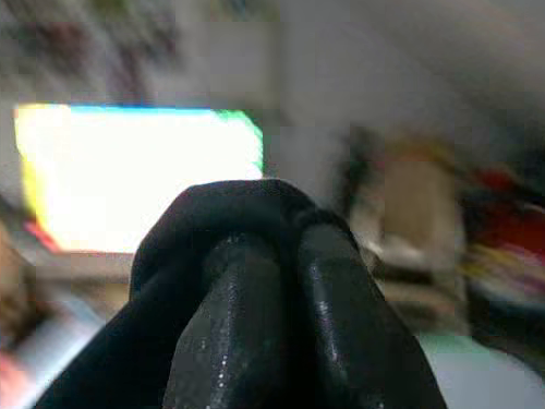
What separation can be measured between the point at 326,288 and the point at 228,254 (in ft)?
0.072

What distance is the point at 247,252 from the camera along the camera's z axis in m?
0.081

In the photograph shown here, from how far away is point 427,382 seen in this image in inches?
2.42

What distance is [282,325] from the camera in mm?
63

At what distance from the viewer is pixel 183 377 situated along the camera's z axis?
2.33 inches

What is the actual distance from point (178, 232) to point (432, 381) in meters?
0.057

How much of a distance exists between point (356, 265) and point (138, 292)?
4.8 centimetres

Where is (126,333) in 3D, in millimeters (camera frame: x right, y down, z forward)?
(-31, 27, 91)

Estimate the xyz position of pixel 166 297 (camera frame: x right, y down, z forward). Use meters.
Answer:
(-0.022, 0.020, 0.092)

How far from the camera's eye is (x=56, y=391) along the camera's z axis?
0.087 m

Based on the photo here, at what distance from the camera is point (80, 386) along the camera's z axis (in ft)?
0.282

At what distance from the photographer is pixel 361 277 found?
75 mm

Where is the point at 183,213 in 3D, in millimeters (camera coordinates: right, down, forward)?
(-20, 2, 99)

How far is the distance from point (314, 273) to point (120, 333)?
4.5cm

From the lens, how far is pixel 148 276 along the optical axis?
9.8 cm

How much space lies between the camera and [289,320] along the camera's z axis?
0.069 meters
